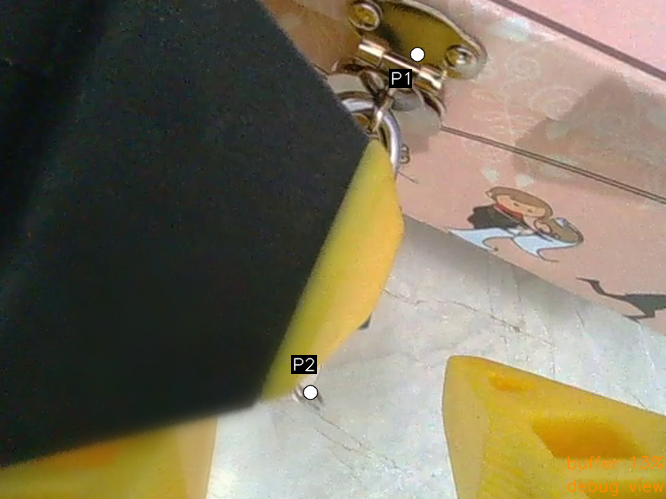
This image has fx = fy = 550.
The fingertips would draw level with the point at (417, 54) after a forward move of 24 mm.
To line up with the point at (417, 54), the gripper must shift right.
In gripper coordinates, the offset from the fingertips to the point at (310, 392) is 5 mm to the left, 75 mm down and 68 mm forward.
